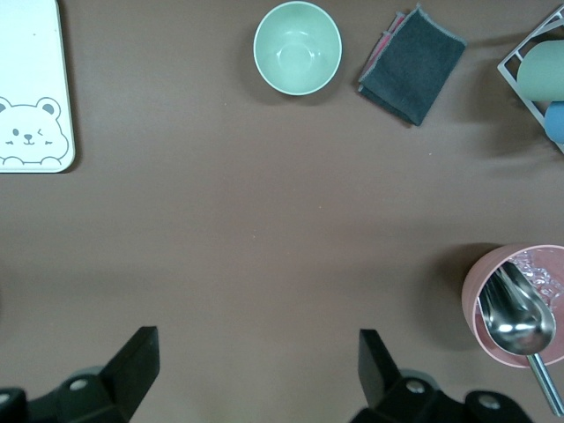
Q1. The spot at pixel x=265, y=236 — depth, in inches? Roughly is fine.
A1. Its depth is about 22 inches.

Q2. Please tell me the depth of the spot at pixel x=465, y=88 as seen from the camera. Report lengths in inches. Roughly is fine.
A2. 21 inches or so.

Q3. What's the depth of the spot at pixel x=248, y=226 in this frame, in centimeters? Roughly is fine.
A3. 56 centimeters, roughly.

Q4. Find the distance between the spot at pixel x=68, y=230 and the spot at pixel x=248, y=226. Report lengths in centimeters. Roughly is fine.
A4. I get 29 centimeters.

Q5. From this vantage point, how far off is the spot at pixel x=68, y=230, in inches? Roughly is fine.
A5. The depth is 21 inches.

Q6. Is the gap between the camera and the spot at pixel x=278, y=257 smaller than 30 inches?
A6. yes

